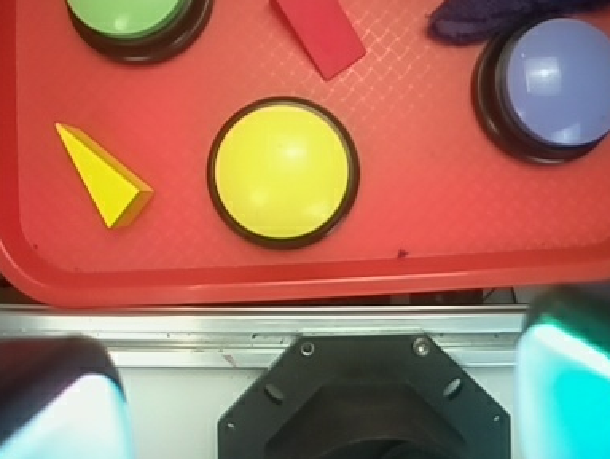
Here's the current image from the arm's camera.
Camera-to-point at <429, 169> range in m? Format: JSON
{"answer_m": 0.30}
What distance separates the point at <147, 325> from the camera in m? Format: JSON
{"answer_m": 0.30}
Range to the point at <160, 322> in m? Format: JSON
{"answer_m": 0.30}
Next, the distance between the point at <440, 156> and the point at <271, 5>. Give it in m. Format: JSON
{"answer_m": 0.13}
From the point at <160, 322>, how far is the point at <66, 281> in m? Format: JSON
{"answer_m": 0.06}
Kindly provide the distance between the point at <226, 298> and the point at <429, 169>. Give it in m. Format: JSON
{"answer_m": 0.14}
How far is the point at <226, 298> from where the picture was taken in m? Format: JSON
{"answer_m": 0.30}
